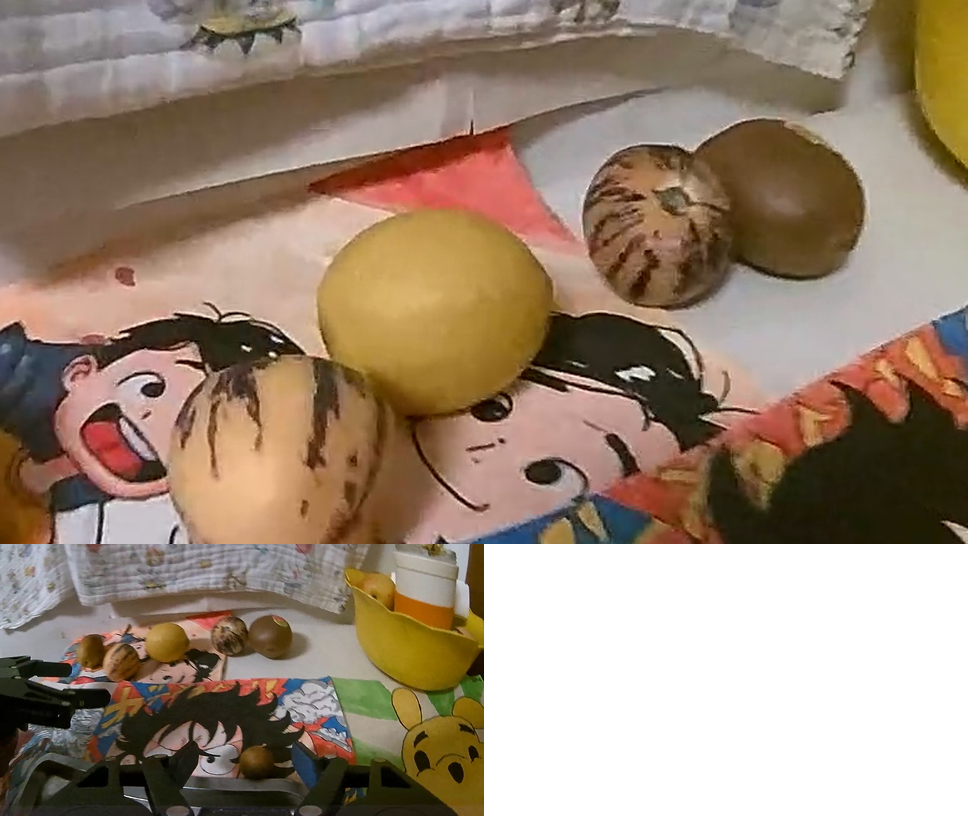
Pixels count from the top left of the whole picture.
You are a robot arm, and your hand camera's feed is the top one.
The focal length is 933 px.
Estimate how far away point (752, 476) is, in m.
0.230
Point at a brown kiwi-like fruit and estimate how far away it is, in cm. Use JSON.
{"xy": [785, 198], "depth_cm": 27.9}
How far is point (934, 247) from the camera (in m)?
0.314
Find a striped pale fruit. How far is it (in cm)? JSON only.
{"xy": [283, 469], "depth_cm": 18.7}
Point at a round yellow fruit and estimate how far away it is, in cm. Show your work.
Pixel: (434, 312)
Edge pixels: (353, 238), (520, 376)
Span in pixels = √((520 - 353)² + (376 - 238)²) = 217 px
True span ≈ 5.8 cm
Distance from the camera = focal length · true span / span in pixels = 933 · 5.8 / 217 = 24.9 cm
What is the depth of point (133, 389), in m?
0.273
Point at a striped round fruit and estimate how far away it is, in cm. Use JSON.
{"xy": [659, 224], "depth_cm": 26.6}
